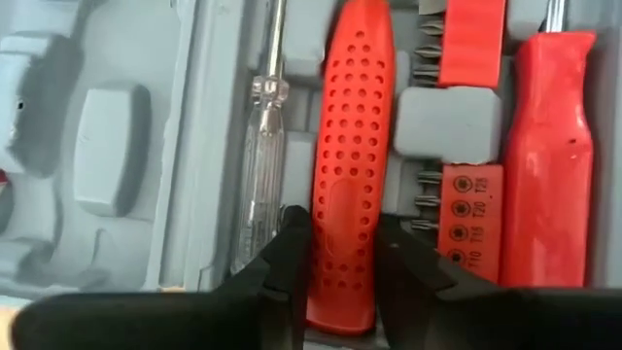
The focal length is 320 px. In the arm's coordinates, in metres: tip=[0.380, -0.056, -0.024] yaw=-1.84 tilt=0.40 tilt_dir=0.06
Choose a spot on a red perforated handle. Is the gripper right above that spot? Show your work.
Red perforated handle: pixel (346, 146)
Spot straight below the gripper: (342, 232)
Offset right in the picture ≈ 0.002 m
Offset up in the picture ≈ 0.027 m
Picture right, in the arm's axes = (cos(yaw), sin(yaw)) = (cos(-1.84), sin(-1.84)) = (-0.266, -0.964)
Picture up, in the arm's axes = (-sin(yaw), cos(yaw)) = (0.964, -0.266)
Move = offset right * picture right + offset up * picture up = 0.002 * (-0.266, -0.964) + 0.027 * (0.964, -0.266) = (0.025, -0.009) m
New position = tip + move = (0.380, -0.056) + (0.025, -0.009) = (0.405, -0.065) m
Distance to move = sqrt(0.025^2 + (-0.009)^2) = 0.027 m
Lined up (within 0.02 m)? 0.027 >= 0.02, so no
